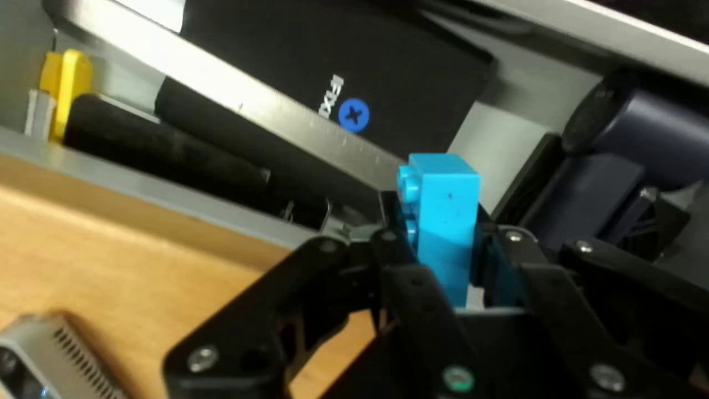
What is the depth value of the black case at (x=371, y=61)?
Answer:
0.276 m
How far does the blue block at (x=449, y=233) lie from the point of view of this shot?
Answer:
0.145 m
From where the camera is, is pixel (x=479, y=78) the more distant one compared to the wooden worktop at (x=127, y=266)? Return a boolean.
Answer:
true
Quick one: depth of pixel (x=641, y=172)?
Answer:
0.264 m
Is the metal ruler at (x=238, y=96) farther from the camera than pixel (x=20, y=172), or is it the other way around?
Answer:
the metal ruler at (x=238, y=96)
